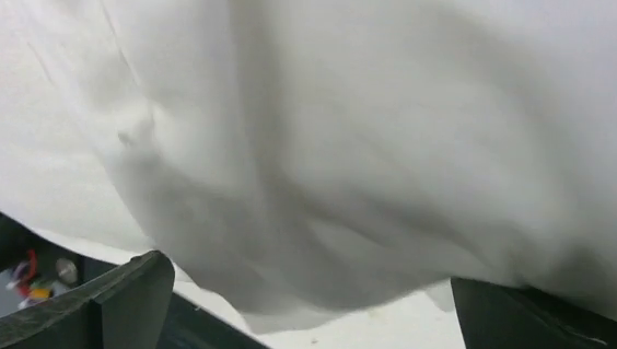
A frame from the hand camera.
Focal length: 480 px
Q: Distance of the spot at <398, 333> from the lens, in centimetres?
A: approx. 35.6 centimetres
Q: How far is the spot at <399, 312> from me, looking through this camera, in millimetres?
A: approx. 347 millimetres
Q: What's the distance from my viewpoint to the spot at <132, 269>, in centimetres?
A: approx. 12.7 centimetres
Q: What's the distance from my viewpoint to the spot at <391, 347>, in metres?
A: approx. 0.364 metres
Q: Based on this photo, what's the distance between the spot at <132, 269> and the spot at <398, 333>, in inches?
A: approx. 10.8 inches
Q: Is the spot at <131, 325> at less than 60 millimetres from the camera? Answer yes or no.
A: no
